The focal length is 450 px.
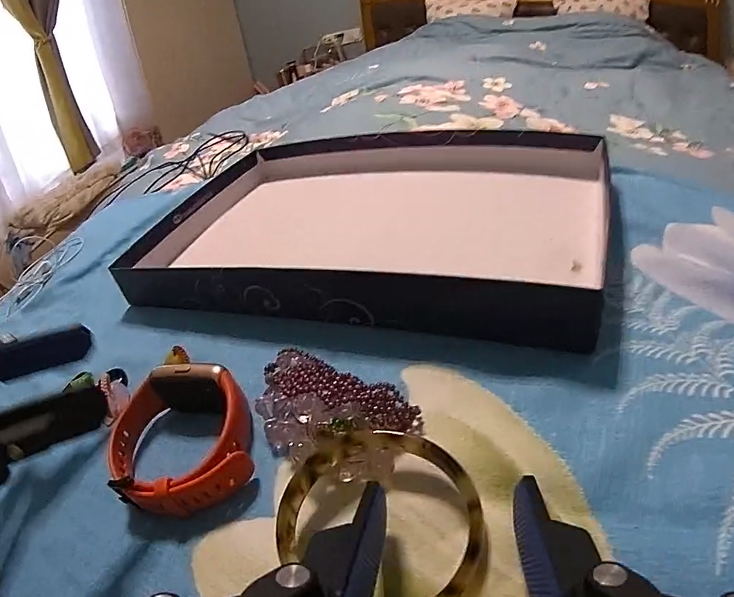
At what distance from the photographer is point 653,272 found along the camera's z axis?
189 millimetres

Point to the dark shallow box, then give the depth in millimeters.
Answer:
(371, 309), 192 millimeters

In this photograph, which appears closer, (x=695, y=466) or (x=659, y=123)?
(x=695, y=466)

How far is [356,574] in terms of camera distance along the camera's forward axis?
0.251 feet

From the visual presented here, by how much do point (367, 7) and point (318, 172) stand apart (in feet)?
7.52

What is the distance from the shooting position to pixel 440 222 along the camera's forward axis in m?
0.26

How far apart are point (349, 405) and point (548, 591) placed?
0.296 ft

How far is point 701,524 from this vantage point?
90 mm

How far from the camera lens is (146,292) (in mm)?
267

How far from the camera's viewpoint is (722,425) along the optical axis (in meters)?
0.12

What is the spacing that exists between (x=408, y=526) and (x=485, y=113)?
645mm

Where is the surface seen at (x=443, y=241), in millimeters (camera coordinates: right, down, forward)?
(42, -32, 245)

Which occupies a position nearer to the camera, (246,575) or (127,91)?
(246,575)

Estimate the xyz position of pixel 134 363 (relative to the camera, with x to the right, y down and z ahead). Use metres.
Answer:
(-0.136, 0.030, 0.232)

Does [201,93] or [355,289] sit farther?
[201,93]

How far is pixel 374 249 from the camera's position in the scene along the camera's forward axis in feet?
0.83

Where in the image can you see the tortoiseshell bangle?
(476, 536)

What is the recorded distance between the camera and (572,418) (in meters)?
0.14

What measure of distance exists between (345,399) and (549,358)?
0.08 meters
